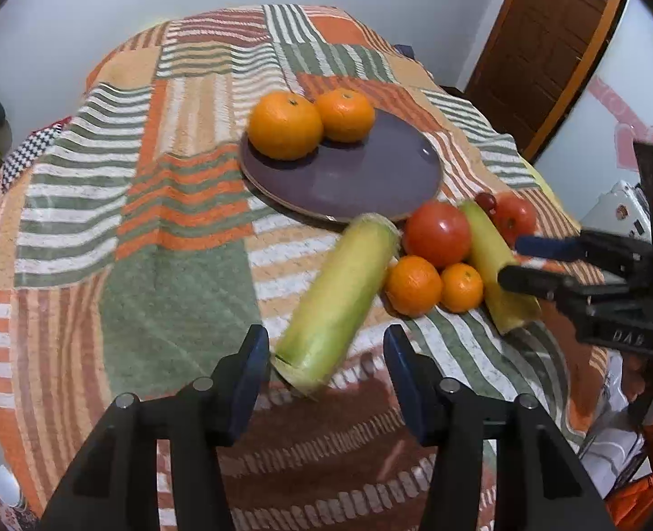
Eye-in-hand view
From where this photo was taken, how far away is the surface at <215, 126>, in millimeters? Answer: 252 mm from the camera.
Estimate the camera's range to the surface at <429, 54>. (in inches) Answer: It's 55.5 in away.
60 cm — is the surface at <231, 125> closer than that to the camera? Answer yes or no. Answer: yes
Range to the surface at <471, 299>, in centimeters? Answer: The depth is 16.6 cm.
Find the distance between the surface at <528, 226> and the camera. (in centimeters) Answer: 20.4 cm, roughly.
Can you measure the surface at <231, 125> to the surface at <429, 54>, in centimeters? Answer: Roughly 192.5 cm in a straight line.
